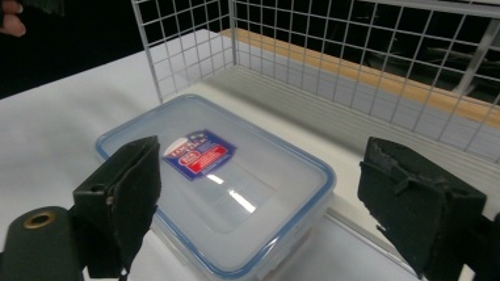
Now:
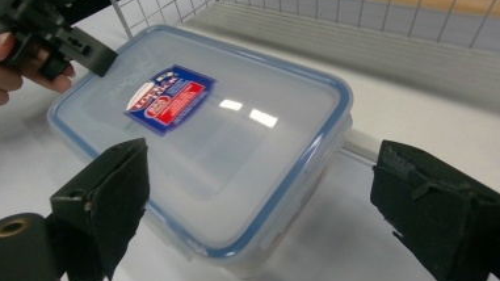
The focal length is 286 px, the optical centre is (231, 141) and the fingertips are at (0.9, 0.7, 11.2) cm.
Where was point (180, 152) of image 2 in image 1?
[205, 196]
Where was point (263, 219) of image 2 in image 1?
[261, 255]
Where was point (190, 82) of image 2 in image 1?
[217, 144]
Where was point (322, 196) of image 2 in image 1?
[306, 250]
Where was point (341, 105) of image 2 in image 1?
[328, 184]
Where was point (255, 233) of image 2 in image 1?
[254, 264]
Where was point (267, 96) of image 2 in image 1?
[274, 167]
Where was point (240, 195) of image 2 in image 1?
[245, 237]
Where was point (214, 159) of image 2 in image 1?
[231, 206]
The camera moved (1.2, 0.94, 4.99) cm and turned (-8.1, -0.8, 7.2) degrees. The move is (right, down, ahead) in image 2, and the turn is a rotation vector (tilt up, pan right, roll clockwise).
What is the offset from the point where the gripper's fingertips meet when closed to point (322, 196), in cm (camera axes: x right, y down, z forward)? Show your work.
In image 1: (306, 250)
Lens distortion: small
Corrected for the turn = (306, 250) rotated by (8.1, 0.8, -7.2) degrees = (317, 196)
Parallax in x = 317 - 322 = -5 px, too small to triangulate
Depth by eye: about 20.2 cm
Right of the camera = (x - centre x) * depth / focal length = (322 - 231) * 20.2 / 286 = 6.4 cm
Down from the camera = (y - centre y) * depth / focal length = (196 - 141) * 20.2 / 286 = 3.9 cm
From the fingertips = (right, down, depth) - fingertips = (6.4, 3.9, 20.2) - (0.9, 0.7, 11.2) = (5.5, 3.2, 9.0) cm
Is that point where the fingertips would close? no
